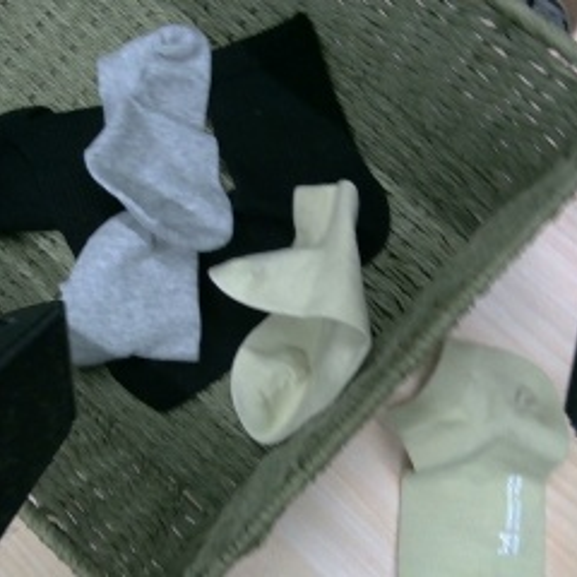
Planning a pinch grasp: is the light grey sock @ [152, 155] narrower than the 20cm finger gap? Yes.
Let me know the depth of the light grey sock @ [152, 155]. 28.3cm.
